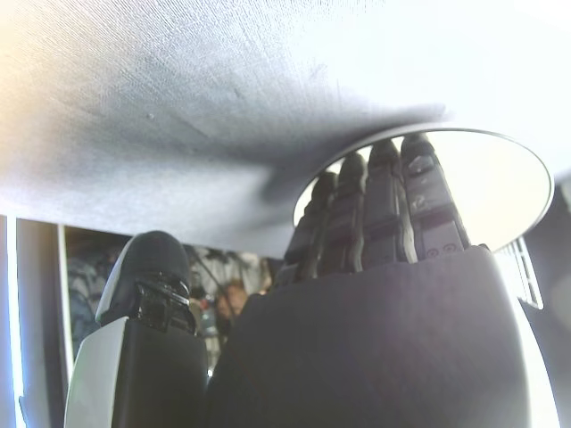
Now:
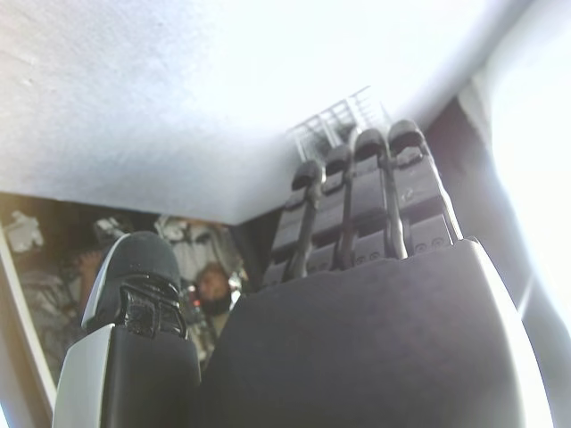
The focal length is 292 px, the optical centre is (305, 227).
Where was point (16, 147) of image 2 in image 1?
[137, 199]
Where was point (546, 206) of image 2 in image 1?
out of view
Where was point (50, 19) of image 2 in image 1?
[260, 98]
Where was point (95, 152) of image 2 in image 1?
[208, 208]
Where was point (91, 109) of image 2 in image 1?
[234, 177]
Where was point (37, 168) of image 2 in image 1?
[144, 215]
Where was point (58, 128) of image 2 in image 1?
[189, 188]
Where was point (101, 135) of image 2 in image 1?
[225, 196]
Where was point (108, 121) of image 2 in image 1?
[242, 187]
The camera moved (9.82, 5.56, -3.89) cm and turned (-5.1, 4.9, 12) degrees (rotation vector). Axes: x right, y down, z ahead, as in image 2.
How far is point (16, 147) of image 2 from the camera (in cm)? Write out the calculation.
Match in image 1: (137, 199)
Lens distortion: too large to triangulate
Depth: about 23.7 cm
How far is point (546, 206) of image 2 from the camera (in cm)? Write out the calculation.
Match in image 1: out of view, so can't triangulate
Depth: about 54.4 cm
